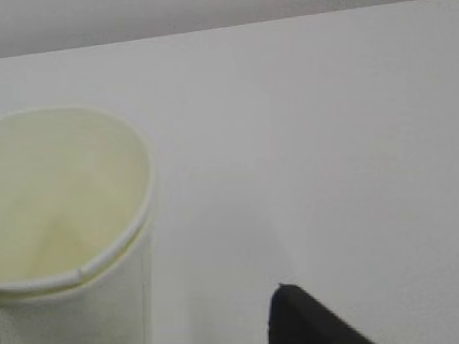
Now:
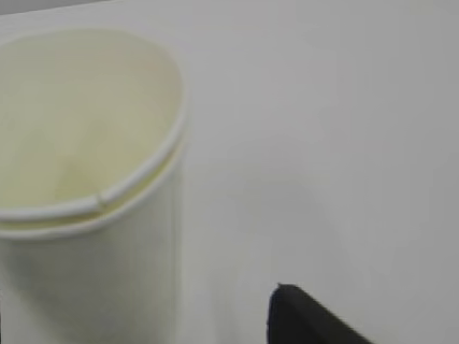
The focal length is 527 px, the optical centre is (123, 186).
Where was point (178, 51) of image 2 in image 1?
[150, 97]
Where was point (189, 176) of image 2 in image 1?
[160, 215]
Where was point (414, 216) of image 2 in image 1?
[355, 249]
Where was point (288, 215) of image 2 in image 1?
[247, 249]
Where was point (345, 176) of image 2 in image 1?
[296, 213]
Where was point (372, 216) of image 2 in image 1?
[319, 249]
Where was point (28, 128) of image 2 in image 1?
[18, 182]
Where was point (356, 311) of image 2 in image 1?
hidden
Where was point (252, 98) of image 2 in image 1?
[216, 141]
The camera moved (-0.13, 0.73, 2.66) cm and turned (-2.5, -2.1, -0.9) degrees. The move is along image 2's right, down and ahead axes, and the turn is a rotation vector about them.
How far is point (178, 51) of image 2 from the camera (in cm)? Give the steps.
In image 1: (150, 97)
Lens distortion: small
With the camera's turn undone = (150, 97) rotated by (2.5, 2.1, 0.9) degrees = (171, 73)
Shift in y = 73 - 51 = 22 px
Pixels from centre = 73 - 186 = -113 px
Depth = (focal length * move down - pixels from centre * move ahead) / shift = (527 * 0.73 - (-113) * 2.66) / 22 = (384.71 - (-300.58)) / 22 = 685.29 / 22 = 31.1 cm
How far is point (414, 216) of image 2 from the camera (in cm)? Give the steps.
In image 1: (355, 249)
Lens distortion: small
With the camera's turn undone = (355, 249) rotated by (2.5, 2.1, 0.9) degrees = (376, 230)
Shift in x = 376 - 414 = -38 px
Pixels from centre = 376 - 123 = 253 px
Depth = (focal length * move right - pixels from centre * move ahead) / shift = (527 * (-0.13) - 253 * 2.66) / (-38) = (-68.51 - 672.98) / (-38) = -741.49 / (-38) = 19.5 cm
